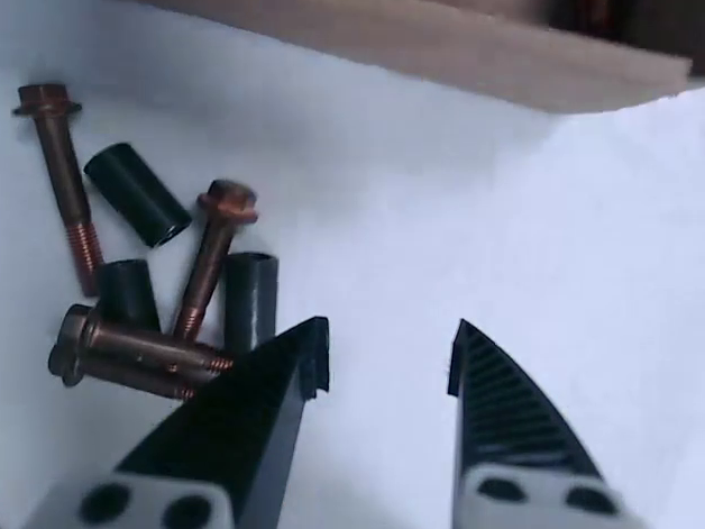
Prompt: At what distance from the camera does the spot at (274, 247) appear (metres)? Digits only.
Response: 0.177

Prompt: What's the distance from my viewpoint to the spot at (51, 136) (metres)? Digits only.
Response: 0.169

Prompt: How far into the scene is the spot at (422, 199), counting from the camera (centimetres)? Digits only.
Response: 17.1

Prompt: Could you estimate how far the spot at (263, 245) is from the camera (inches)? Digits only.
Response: 7.0

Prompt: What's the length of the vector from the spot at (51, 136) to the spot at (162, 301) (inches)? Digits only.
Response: 2.6

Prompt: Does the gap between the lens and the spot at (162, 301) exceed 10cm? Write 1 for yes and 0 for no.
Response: 1

